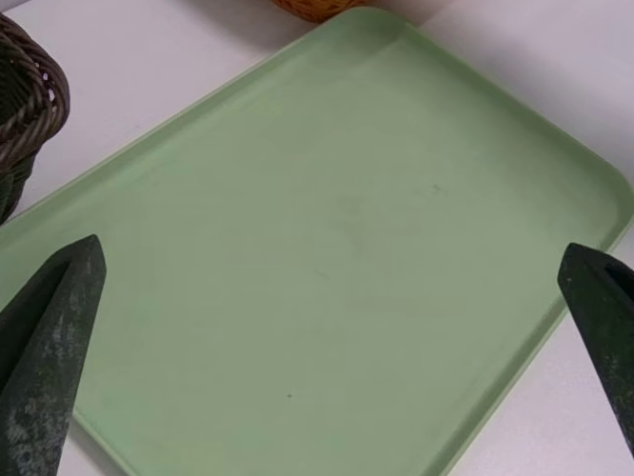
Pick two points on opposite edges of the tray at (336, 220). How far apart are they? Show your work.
Actual size ~ 27.4 cm
Edge pixels: (177, 116), (475, 433)
Size in pixels = sqrt((475 - 177)**2 + (433 - 116)**2) = 435 px
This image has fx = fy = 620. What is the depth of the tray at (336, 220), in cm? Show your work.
Depth = focal length * actual size / size in pixels = 620 * 27.4 / 435 = 39.1 cm
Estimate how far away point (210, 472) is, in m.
0.307
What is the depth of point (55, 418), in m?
0.096
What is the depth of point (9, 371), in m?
0.086
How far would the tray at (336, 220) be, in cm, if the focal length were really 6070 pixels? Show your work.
Depth = focal length * actual size / size in pixels = 6070 * 27.4 / 435 = 382.3 cm
